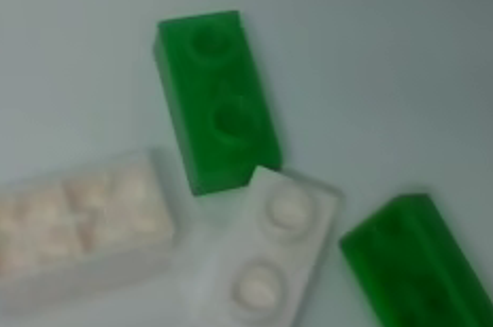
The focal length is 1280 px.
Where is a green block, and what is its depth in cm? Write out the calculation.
Pixel: (213, 88)
Edge pixels: (194, 17), (240, 185)
Apparent size = √((240 − 194)² + (185 − 17)²) = 174 px
Actual size ≈ 3.3 cm
Depth = focal length × actual size ÷ apparent size = 1280 × 3.3 ÷ 174 = 24.3 cm
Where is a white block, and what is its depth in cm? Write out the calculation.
Pixel: (86, 230)
Edge pixels: (57, 175), (88, 292)
Apparent size = √((88 − 57)² + (292 − 175)²) = 121 px
Actual size ≈ 2.1 cm
Depth = focal length × actual size ÷ apparent size = 1280 × 2.1 ÷ 121 = 22.2 cm
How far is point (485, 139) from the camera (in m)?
0.239
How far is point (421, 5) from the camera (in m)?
0.250
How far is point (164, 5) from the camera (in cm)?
24.2
